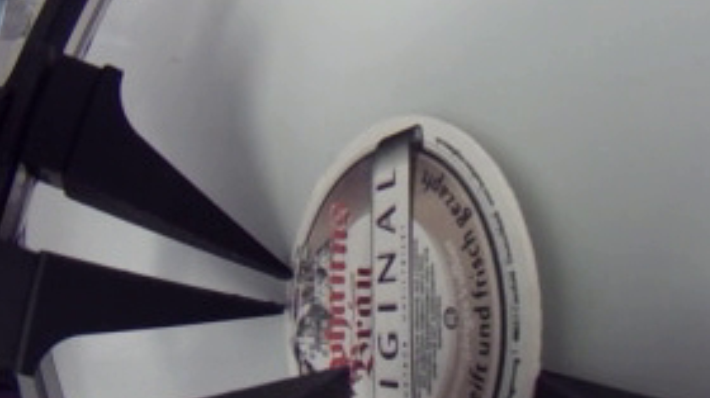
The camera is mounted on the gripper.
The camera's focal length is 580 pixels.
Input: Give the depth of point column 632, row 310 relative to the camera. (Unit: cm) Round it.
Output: 10 centimetres from the camera.
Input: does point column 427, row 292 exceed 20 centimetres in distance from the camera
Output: no
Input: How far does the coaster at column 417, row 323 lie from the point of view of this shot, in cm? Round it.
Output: The coaster at column 417, row 323 sits about 16 centimetres away.
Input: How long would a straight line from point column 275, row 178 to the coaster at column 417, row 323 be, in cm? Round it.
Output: It's about 7 centimetres.
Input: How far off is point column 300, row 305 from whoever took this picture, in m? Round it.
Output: About 0.17 metres from the camera.
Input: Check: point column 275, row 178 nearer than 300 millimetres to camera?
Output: yes
